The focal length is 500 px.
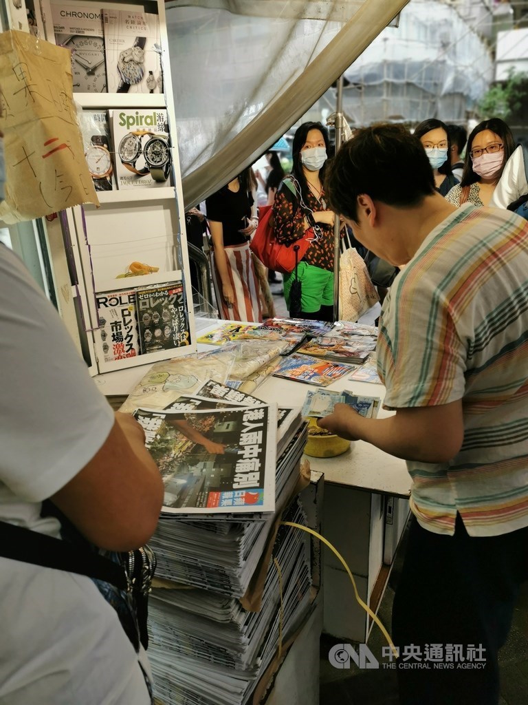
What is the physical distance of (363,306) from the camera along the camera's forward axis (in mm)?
2531

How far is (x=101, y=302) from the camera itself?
1.69 m

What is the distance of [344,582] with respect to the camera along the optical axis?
162cm

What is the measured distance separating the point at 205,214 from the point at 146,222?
142cm

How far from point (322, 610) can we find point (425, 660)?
446mm

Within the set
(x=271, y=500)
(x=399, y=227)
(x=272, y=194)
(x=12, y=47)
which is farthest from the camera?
(x=272, y=194)

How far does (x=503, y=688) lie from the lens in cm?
153

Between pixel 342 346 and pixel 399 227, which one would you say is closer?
pixel 399 227

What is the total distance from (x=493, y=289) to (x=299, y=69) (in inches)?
53.9

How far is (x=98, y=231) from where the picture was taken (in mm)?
1671

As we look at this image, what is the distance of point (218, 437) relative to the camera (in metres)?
0.99

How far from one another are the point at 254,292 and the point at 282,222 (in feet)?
2.05

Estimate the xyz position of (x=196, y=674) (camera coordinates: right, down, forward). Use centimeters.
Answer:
(-14, 67, 105)

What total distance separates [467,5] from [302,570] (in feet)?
58.6

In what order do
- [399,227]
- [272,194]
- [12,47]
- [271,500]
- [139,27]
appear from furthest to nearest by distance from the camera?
[272,194] → [139,27] → [12,47] → [399,227] → [271,500]

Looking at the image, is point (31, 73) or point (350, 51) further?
point (350, 51)

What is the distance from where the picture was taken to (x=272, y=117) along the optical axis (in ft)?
6.22

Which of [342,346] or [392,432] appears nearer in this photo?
[392,432]

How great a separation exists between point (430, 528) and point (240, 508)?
41cm

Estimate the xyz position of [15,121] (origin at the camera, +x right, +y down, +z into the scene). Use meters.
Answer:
(-0.64, -0.60, 1.29)

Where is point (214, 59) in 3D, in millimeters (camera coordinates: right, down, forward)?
(-186, -1090, 1860)

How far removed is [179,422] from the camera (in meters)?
1.05

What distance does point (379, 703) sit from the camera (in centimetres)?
151
